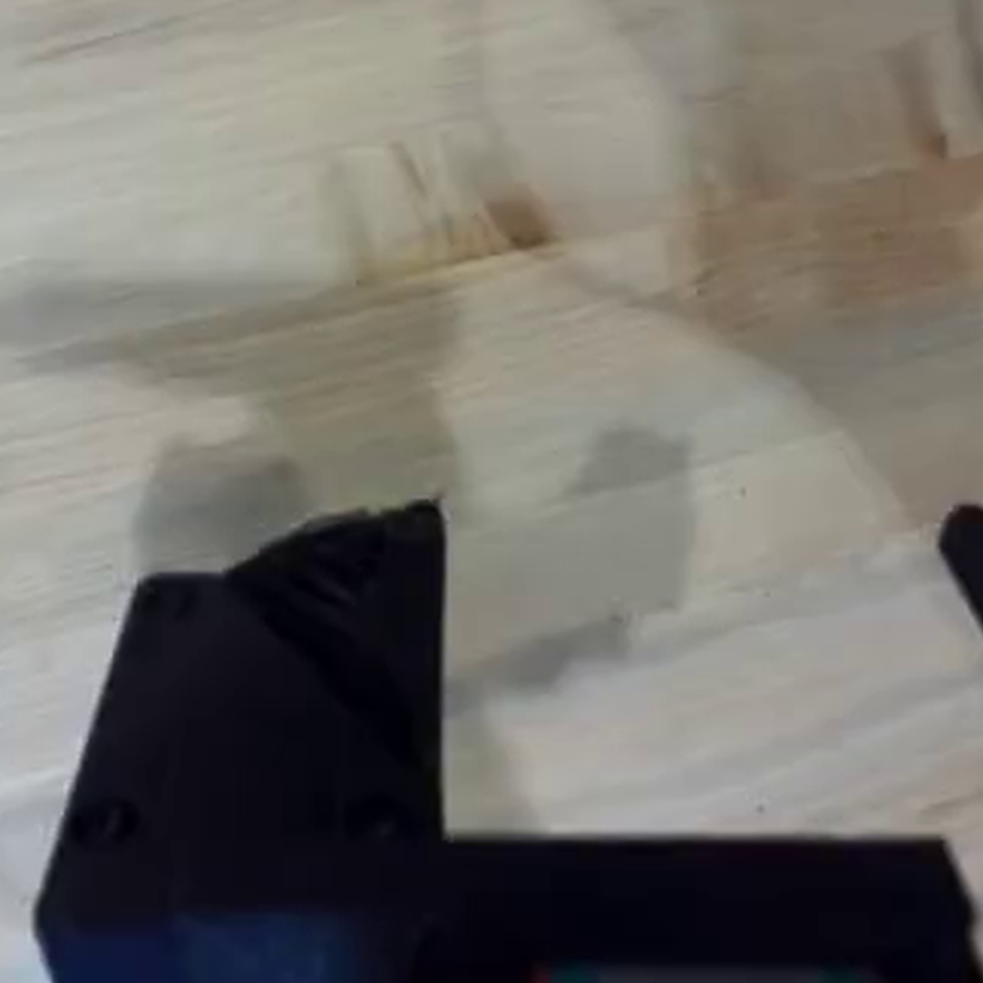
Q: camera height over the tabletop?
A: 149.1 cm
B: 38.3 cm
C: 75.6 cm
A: B
